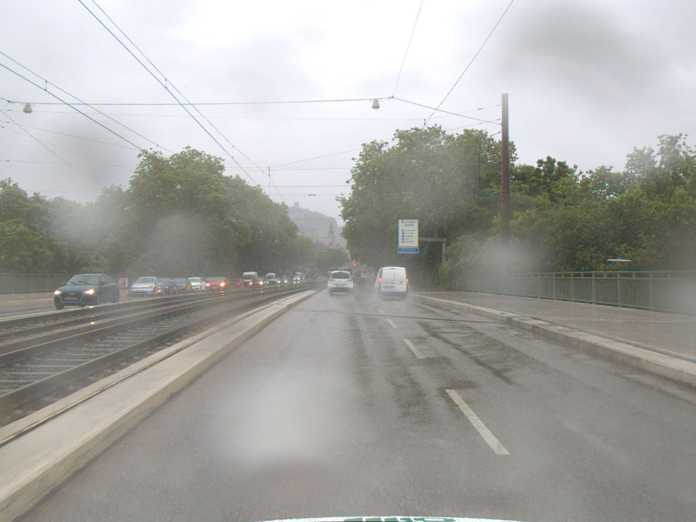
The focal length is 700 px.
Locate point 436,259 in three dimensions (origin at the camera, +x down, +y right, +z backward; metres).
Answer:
(-0.20, 8.64, -68.78)

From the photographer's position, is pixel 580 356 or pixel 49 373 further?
pixel 580 356

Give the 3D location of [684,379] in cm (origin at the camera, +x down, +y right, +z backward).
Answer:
(155, 463, -956)

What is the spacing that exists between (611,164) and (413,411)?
54265 mm

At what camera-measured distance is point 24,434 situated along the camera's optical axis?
18.3 ft

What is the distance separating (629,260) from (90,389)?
4166cm

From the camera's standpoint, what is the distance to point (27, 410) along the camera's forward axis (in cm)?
708

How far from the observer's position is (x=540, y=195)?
6019 cm

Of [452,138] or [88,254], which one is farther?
[88,254]

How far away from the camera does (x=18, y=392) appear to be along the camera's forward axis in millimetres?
8060

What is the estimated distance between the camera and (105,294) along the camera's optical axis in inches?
1196

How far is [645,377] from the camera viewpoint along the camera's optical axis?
967 centimetres

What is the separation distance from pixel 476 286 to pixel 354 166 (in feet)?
89.1

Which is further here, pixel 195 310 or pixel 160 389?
pixel 195 310

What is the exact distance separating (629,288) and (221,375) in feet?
55.7

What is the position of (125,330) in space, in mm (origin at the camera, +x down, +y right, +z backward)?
(1430, -4795, -15296)

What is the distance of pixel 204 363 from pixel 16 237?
51.9 metres

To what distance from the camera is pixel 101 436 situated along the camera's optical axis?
18.4 feet

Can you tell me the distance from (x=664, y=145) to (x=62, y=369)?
5249 centimetres

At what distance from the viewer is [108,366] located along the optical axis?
967cm

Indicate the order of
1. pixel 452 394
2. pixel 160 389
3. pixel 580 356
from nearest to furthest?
pixel 160 389 < pixel 452 394 < pixel 580 356

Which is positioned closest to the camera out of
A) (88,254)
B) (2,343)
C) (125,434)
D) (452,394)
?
(125,434)

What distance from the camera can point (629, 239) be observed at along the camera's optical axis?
49.4 metres
